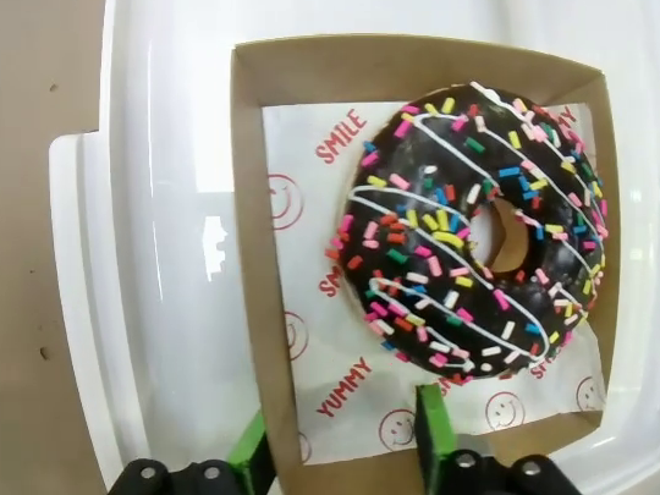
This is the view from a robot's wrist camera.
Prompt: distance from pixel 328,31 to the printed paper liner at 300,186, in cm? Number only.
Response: 5.6

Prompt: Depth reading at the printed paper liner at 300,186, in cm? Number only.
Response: 13.9

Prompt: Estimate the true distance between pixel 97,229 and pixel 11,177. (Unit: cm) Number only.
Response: 5.4

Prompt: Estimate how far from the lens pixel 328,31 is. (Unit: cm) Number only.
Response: 14.0

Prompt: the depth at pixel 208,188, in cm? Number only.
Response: 13.6

